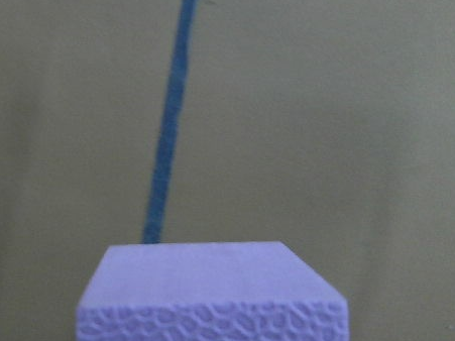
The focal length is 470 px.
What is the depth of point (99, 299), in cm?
11.3
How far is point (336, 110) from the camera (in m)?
0.255
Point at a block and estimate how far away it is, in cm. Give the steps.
Pixel: (191, 304)
Opposite edges: (78, 304), (346, 304)
Size in pixels = 346 - 78 = 268 px
Real size: about 6.3 cm
Distance from the camera = focal length * real size / size in pixels = 470 * 6.3 / 268 = 11.0 cm
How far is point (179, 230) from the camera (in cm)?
25.8
